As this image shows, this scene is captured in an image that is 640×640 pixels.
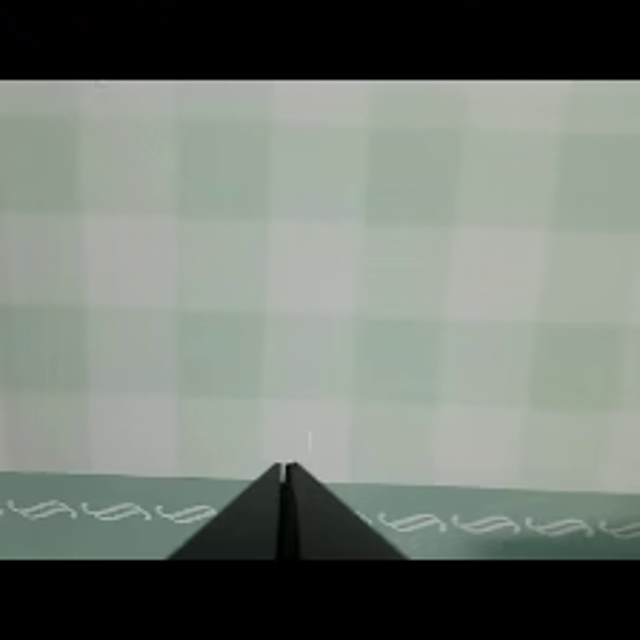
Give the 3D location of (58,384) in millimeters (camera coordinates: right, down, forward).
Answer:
(-106, 14, 317)

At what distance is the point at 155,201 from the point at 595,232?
7.96 inches

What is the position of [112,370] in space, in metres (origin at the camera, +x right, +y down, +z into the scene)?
(-0.080, 0.007, 0.315)

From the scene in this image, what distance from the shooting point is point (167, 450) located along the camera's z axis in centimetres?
32.5

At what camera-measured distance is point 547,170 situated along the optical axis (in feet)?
0.970

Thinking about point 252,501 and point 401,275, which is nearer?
point 252,501

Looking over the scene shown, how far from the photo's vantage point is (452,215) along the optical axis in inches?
11.79

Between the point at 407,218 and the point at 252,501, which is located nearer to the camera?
the point at 252,501

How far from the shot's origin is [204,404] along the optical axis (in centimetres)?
32.0

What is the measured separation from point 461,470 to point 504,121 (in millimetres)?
166

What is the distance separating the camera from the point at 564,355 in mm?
315

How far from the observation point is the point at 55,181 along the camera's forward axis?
29.4 cm

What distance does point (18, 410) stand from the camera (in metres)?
0.319

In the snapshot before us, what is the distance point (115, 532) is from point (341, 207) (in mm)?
198

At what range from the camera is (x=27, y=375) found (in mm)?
315

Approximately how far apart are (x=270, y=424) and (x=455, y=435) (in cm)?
9.2

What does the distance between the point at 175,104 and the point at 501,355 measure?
19.0 centimetres

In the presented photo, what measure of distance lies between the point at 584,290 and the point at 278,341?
14.6cm

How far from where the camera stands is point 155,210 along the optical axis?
29.8 cm

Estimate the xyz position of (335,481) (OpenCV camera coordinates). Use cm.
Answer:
(2.9, 6.3, 32.9)

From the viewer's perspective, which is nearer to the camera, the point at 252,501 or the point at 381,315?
the point at 252,501
